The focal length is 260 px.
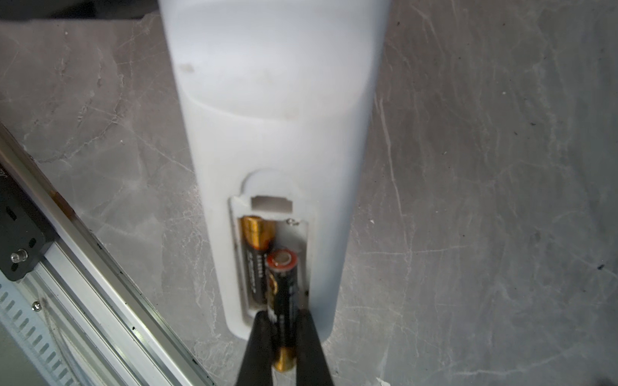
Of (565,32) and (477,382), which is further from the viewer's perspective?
(477,382)

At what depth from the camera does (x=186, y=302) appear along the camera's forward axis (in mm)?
233

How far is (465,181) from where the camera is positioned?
7.66 inches

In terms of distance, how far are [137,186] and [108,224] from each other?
4.9 centimetres

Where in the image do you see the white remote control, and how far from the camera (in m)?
(273,94), 0.056 m

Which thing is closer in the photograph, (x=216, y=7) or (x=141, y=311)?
(x=216, y=7)

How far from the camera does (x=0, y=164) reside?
0.236 meters

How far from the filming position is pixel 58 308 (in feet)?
0.821

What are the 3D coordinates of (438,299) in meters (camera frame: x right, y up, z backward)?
(0.098, -0.075, -0.209)

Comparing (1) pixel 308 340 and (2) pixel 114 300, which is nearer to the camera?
(1) pixel 308 340

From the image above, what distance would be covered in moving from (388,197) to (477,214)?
63 mm

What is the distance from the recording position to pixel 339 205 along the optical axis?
2.82 inches

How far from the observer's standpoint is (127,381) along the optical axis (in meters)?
0.254

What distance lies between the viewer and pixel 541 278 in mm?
199

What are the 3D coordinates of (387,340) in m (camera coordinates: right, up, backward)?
(0.062, -0.110, -0.218)

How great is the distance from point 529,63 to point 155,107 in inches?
11.20

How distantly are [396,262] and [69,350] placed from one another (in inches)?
13.17

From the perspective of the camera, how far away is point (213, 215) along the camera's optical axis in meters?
0.076

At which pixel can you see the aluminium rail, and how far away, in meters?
(93, 273), 0.244 meters
